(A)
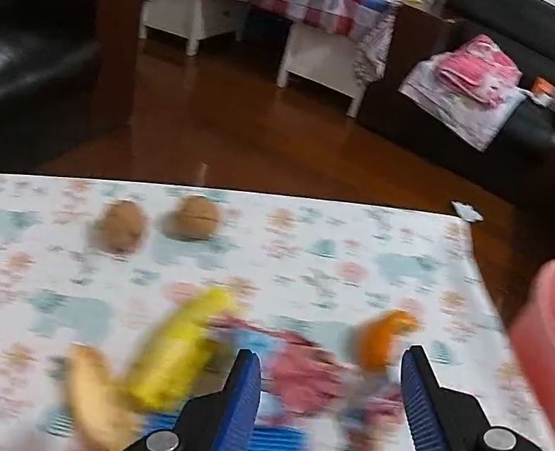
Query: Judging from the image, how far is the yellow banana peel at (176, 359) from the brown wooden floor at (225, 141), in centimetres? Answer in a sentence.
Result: Measured point to point, the yellow banana peel at (176, 359) and the brown wooden floor at (225, 141) are 127 cm apart.
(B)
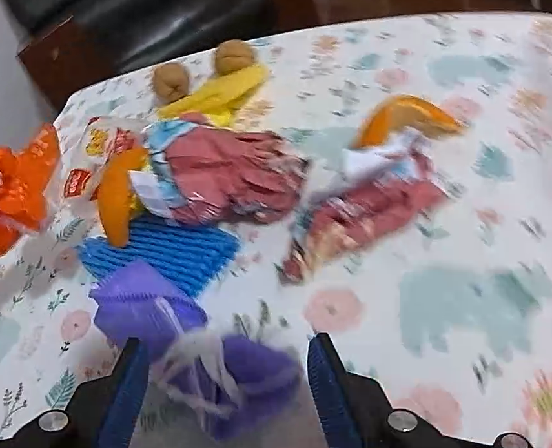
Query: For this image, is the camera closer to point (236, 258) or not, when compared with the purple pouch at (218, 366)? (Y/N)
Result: N
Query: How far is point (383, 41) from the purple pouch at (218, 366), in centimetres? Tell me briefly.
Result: Straight-line distance, point (383, 41) to the purple pouch at (218, 366): 25 cm.
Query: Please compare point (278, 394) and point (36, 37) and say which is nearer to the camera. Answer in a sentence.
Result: From the camera's viewpoint, the closer of point (278, 394) and point (36, 37) is point (278, 394).
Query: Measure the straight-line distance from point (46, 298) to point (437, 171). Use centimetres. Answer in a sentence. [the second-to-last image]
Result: Measured in 3D, the distance from point (46, 298) to point (437, 171) is 151 cm.
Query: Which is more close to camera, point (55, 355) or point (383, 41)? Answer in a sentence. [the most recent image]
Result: Looking at point (55, 355) and point (383, 41), the camera sits closer to point (55, 355).
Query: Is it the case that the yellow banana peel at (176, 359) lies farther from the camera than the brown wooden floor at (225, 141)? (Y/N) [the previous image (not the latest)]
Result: N
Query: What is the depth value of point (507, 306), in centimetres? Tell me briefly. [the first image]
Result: The distance from the camera to point (507, 306) is 107 cm.
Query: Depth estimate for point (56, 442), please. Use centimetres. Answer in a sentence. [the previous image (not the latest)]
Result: From where the picture was taken, point (56, 442) is about 20 cm away.
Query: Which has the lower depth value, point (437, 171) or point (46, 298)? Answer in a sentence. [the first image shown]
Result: Point (437, 171) and point (46, 298) differ in depth, and the closer of them is point (46, 298).
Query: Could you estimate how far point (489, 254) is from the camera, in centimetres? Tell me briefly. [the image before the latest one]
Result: Along the camera's viewing axis, point (489, 254) is 123 cm out.
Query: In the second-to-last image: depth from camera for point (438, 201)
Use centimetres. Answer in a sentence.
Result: Judging by eye, point (438, 201) is 140 cm from the camera.
